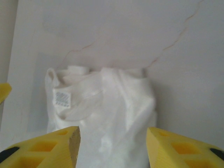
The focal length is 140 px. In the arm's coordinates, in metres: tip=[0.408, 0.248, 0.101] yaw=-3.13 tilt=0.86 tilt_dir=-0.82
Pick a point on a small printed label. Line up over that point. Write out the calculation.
Small printed label: pixel (62, 99)
Going straight down, the gripper lands at: (153, 121)
Gap right in the picture ≈ -0.132 m
Gap up in the picture ≈ 0.025 m
Picture right, in the arm's axes = (cos(yaw), sin(yaw)) = (cos(-3.13), sin(-3.13)) = (-1.000, -0.012)
Picture up, in the arm's axes = (-sin(yaw), cos(yaw)) = (0.012, -1.000)
Move = gap right · picture right + gap up · picture up = -0.132 · (-1.000, -0.012) + 0.025 · (0.012, -1.000) = (0.132, -0.023) m
Goal = tip + move = (0.408, 0.248) + (0.132, -0.023) = (0.540, 0.225) m
Distance to move = √(0.132² + (-0.023)²) = 0.134 m
Lined up before moving (within 0.02 m)? 0.134 ≥ 0.02, so no
